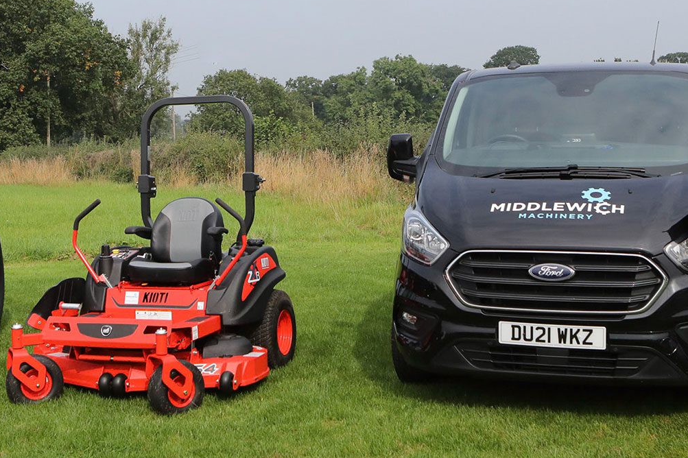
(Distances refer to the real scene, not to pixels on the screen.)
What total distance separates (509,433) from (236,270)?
204 centimetres

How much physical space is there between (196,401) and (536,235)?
7.01 feet

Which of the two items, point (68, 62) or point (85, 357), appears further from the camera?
point (68, 62)

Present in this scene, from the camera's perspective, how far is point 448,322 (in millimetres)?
5215

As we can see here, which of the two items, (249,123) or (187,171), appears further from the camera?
(187,171)

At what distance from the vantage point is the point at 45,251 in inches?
526

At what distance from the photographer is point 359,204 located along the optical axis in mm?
17470

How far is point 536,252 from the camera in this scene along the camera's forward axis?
5.11 m

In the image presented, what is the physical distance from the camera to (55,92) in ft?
139

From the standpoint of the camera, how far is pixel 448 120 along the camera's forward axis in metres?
6.42

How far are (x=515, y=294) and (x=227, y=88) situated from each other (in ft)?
236

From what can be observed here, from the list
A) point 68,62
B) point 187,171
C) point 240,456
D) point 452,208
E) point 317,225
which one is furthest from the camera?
point 68,62

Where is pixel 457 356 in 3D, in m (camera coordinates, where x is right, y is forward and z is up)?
(0.61, 5.22, -0.69)

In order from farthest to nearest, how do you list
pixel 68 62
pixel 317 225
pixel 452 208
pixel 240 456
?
1. pixel 68 62
2. pixel 317 225
3. pixel 452 208
4. pixel 240 456

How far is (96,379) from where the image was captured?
5.68 m

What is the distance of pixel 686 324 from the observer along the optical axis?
502cm

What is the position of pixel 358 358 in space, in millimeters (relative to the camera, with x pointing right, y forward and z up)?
(92, 6708, -925)

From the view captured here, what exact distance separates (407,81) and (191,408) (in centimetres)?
6457

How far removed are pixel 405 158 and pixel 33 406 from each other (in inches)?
117

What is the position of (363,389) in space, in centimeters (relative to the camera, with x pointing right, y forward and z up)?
(11, 587, -100)

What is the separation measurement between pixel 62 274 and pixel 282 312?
586 centimetres

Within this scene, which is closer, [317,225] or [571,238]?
[571,238]

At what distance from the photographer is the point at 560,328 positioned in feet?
16.6
